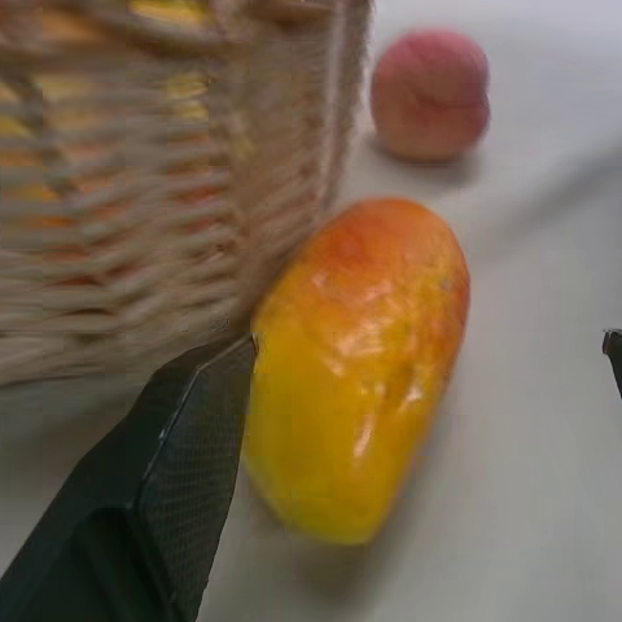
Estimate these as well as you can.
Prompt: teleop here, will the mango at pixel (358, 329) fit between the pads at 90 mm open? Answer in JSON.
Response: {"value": true}

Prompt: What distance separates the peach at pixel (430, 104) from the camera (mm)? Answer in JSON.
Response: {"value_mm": 234}

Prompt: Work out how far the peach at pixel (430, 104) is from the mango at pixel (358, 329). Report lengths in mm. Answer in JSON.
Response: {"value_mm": 152}

